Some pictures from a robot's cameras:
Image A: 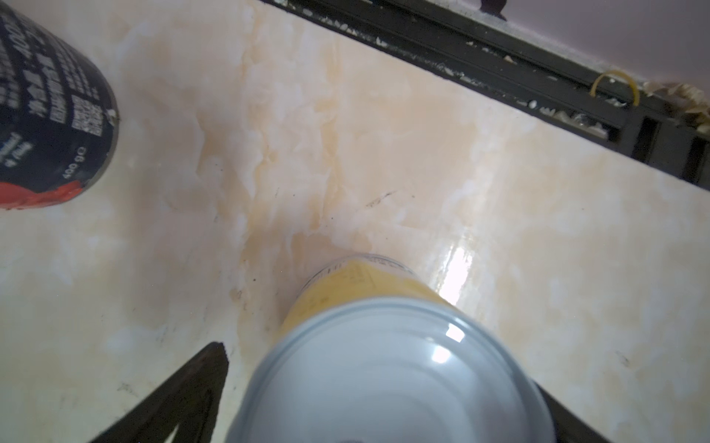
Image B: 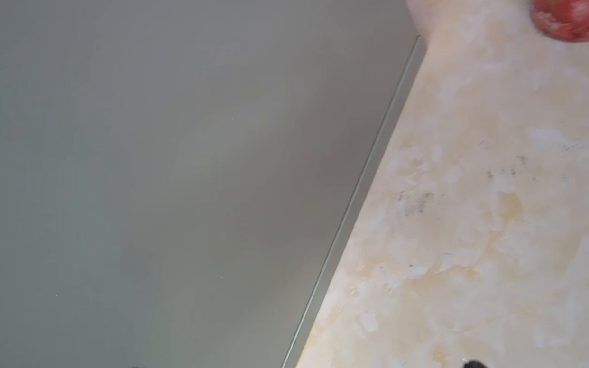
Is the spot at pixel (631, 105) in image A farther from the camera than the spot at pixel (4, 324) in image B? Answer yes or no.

Yes

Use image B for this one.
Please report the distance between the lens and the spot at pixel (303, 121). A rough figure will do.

0.20 m

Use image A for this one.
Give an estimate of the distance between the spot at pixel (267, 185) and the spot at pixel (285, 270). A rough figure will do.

0.04 m

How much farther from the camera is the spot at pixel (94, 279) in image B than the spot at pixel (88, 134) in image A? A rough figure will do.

0.03 m

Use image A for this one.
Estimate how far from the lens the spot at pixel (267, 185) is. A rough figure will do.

0.12 m

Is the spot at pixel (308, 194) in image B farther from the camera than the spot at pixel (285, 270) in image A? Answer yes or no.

Yes

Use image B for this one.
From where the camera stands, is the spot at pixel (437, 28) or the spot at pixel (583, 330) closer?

The spot at pixel (583, 330)

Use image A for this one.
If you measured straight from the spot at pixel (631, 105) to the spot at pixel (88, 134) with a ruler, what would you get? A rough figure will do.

0.27 m

